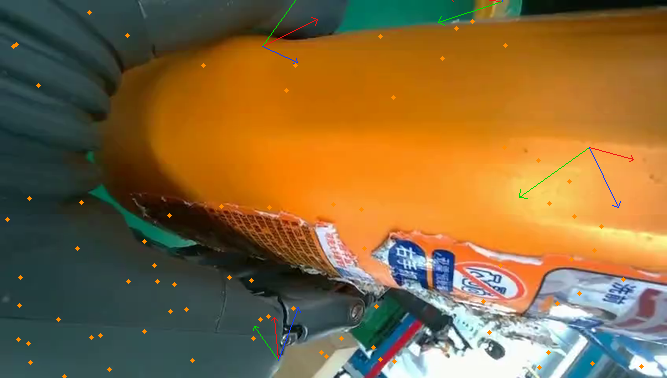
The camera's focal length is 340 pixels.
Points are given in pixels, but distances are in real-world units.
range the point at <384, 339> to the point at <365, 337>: 0.7 feet
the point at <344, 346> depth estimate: 2.4 feet
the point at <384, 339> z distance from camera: 7.3 feet
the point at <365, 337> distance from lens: 6.8 feet
